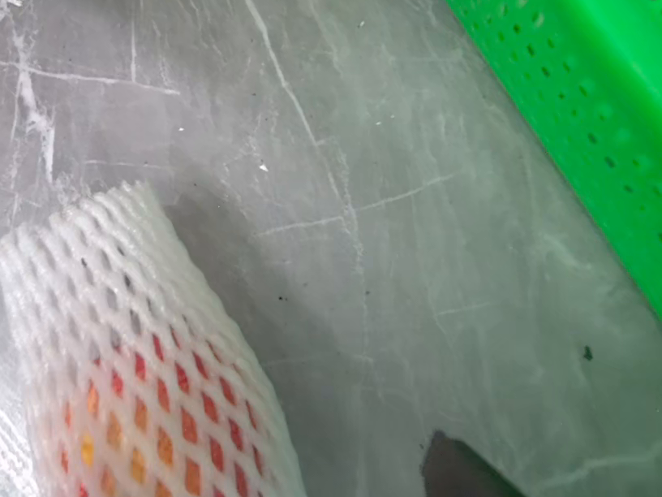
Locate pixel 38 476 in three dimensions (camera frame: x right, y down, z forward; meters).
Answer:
(-0.076, 0.057, 0.138)

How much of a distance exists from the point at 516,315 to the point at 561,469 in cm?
4.4

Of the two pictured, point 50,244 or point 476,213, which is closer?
point 50,244

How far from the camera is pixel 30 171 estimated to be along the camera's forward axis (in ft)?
0.65

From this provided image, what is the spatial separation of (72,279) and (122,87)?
102 millimetres

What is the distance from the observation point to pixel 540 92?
19.6 centimetres

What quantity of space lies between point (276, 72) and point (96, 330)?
126 mm

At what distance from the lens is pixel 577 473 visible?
0.689ft

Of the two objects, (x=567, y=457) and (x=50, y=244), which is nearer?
(x=50, y=244)

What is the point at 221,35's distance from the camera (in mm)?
219

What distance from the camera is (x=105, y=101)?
8.18 inches

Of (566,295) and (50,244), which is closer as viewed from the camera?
(50,244)

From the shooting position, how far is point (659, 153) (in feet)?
0.42

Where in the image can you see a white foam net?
[158,417]

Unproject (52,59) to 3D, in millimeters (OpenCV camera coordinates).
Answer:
(-118, -75, 207)

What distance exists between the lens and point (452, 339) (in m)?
0.21

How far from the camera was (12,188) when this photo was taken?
0.647ft

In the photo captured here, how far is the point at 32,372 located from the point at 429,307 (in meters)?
0.13
